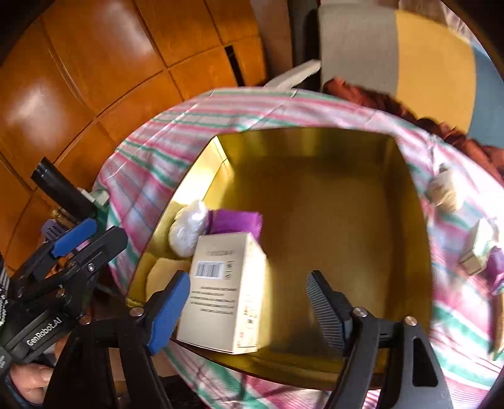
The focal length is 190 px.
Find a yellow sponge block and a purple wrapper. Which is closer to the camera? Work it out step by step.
Yellow sponge block: pixel (161, 271), depth: about 18.5 cm
Purple wrapper: pixel (236, 220), depth: about 20.8 cm
Comparison: 18.5 < 20.8
Closer to the camera: yellow sponge block
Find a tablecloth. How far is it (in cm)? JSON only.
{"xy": [202, 113], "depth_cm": 49.6}
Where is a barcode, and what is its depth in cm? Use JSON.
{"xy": [210, 270], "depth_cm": 14.9}
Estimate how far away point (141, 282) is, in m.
0.185
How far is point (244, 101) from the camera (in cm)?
45.8
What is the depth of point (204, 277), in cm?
14.6
